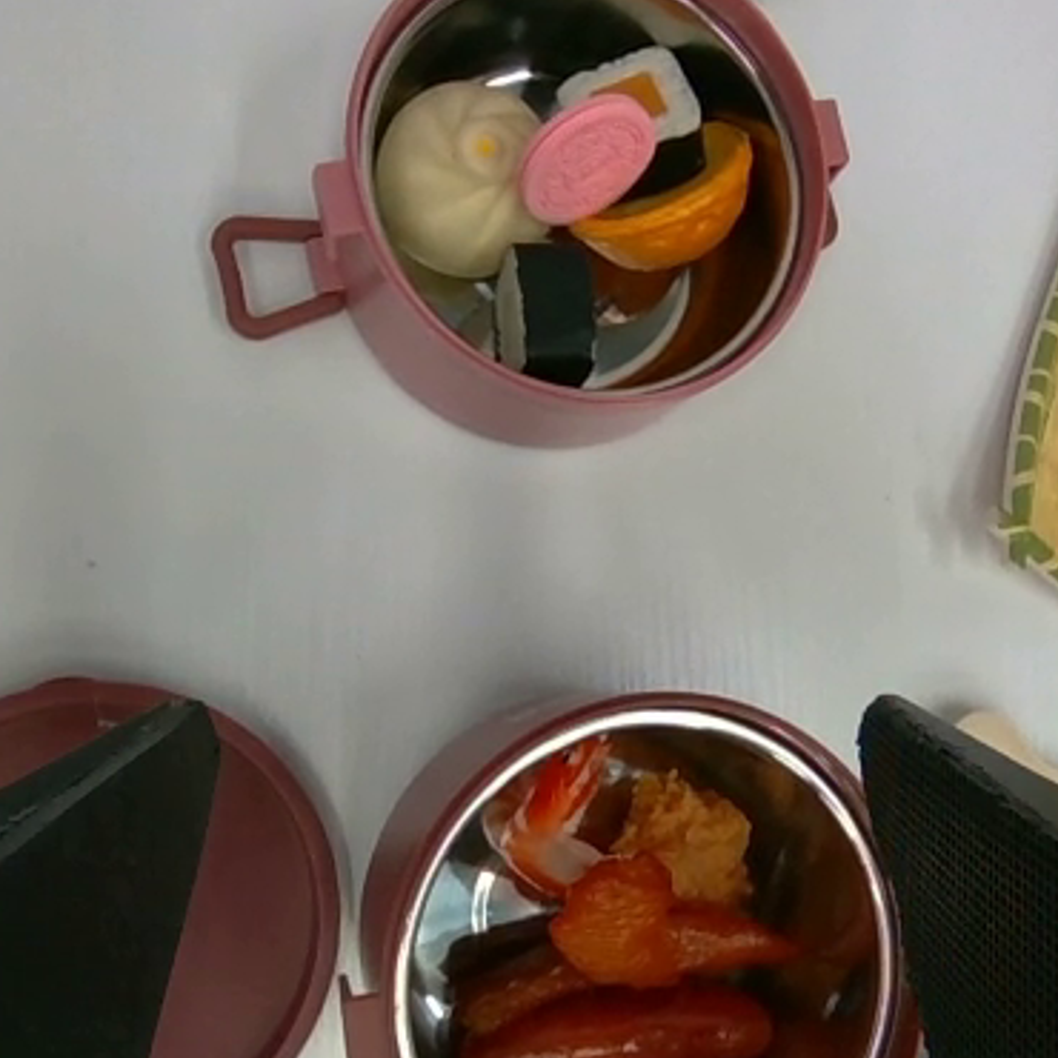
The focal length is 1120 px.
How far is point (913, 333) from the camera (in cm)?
41.3
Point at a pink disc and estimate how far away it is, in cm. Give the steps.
Location: (584, 158)
Edges: (527, 202), (643, 114)
Size in the image = sqrt((643 - 527)**2 + (202 - 114)**2) = 146 px
True size ~ 4.2 cm
Depth = focal length * true size / size in the image = 1120 * 4.2 / 146 = 32.2 cm
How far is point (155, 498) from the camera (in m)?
0.35
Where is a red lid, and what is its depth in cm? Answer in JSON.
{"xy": [255, 959], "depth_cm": 34.2}
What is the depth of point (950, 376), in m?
0.41
